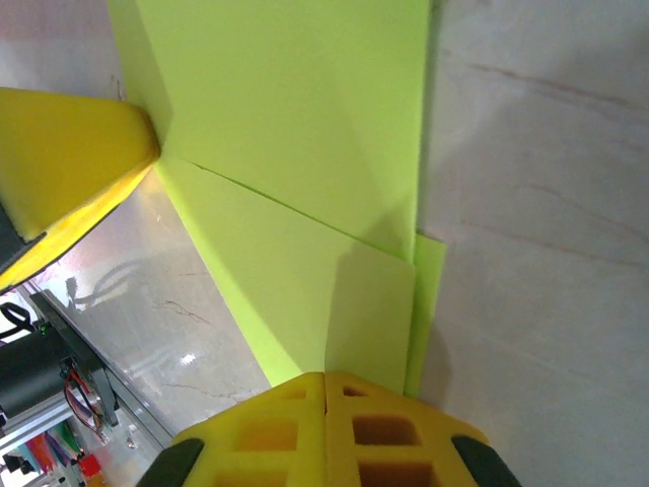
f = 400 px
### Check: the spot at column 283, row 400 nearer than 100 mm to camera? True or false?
True.

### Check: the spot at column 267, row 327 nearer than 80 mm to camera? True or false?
False.

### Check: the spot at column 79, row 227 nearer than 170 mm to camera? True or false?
True.

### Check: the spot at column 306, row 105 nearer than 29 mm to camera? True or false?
False.

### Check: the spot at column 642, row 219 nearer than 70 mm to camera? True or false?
True.

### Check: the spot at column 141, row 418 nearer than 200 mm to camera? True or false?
False.

